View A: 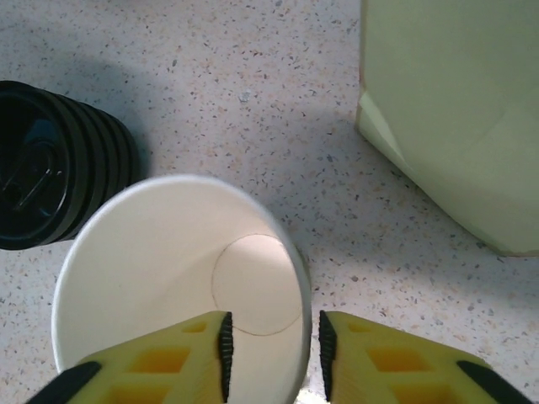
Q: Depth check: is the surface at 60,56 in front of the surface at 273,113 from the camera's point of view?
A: no
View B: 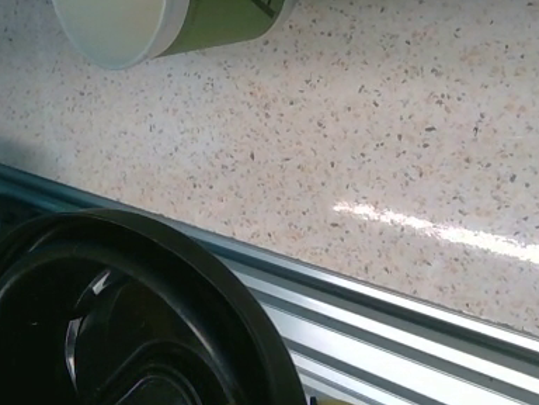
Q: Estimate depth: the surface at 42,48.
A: about 0.486 metres
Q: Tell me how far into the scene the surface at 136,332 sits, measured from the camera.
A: about 0.122 metres
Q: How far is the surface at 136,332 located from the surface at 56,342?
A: about 0.023 metres
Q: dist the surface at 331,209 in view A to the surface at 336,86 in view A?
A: about 0.080 metres
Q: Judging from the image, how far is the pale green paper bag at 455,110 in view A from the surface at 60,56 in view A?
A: about 0.301 metres
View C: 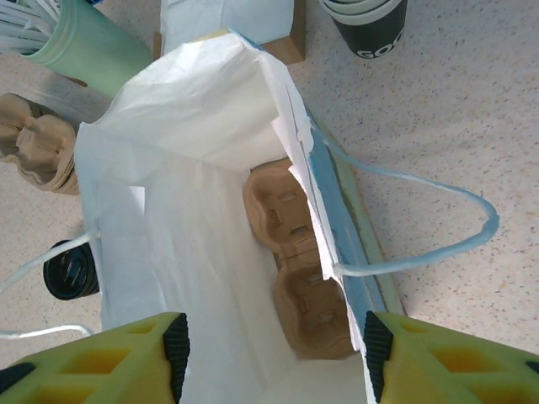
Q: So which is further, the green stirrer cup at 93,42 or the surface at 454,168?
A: the green stirrer cup at 93,42
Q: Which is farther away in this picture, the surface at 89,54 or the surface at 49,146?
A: the surface at 49,146
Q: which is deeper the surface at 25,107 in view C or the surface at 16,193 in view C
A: the surface at 16,193 in view C
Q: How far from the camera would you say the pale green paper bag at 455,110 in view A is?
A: about 0.092 metres
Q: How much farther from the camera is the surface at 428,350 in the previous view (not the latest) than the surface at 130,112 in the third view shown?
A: 0.112 metres
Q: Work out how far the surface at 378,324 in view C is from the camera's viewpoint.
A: about 0.082 metres
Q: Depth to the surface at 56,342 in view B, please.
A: about 0.131 metres
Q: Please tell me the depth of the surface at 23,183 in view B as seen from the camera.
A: about 0.570 metres
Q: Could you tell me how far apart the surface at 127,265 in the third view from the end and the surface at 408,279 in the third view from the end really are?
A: about 0.147 metres
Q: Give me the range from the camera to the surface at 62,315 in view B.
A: about 0.128 metres
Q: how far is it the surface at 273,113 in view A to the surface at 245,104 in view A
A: about 0.021 metres
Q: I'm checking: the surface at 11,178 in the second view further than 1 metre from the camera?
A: no
